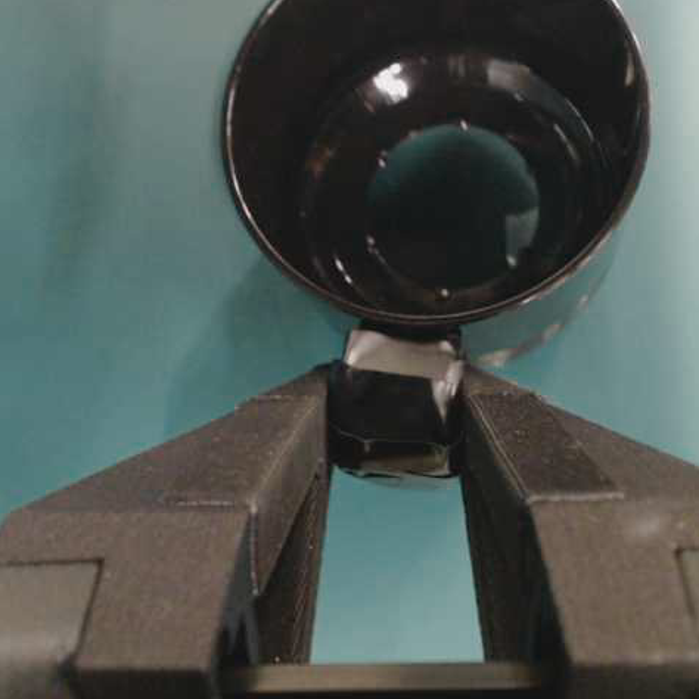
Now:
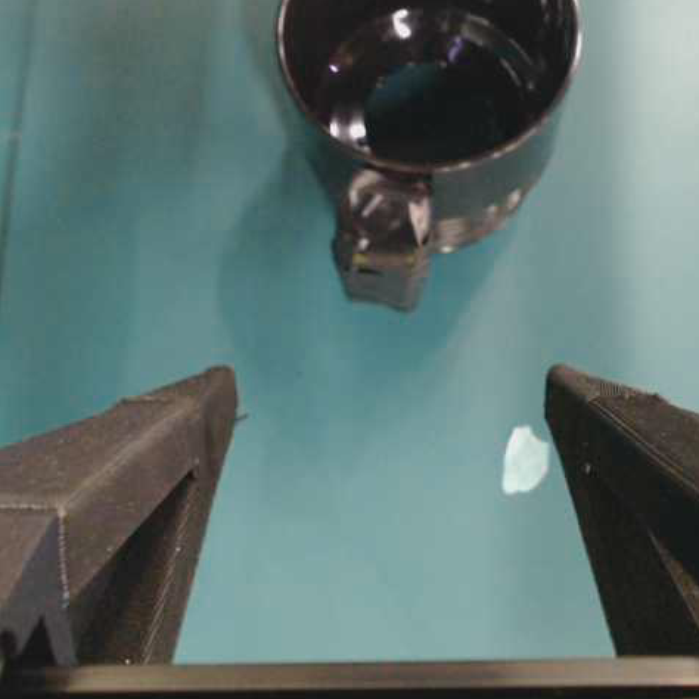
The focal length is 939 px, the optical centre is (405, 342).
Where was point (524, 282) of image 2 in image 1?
hidden
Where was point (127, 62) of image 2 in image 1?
[57, 142]
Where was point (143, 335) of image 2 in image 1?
hidden
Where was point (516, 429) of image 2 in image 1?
hidden
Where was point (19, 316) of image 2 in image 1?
out of view
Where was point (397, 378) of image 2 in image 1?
[412, 560]
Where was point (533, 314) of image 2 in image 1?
hidden
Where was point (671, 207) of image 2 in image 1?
out of view
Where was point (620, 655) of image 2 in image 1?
on the gripper
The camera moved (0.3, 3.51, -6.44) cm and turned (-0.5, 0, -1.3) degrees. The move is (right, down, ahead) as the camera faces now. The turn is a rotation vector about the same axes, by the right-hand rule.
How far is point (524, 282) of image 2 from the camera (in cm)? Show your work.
In image 1: hidden, so can't triangulate
Estimated depth ≈ 27.4 cm
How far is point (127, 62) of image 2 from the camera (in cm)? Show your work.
In image 1: (57, 142)
Lens distortion: small
Corrected for the turn = (57, 142) rotated by (0.5, 0, 1.3) degrees = (61, 126)
Shift in x = 61 - 127 = -66 px
Pixels from centre = 61 - 405 = -344 px
Depth = (focal length × move right - pixels from centre × move ahead) / shift = (939 × 0.3 - (-344) × (-6.44)) / (-66) = (281.7 - 2215.36) / (-66) = -1933.66 / (-66) = 29.3 cm
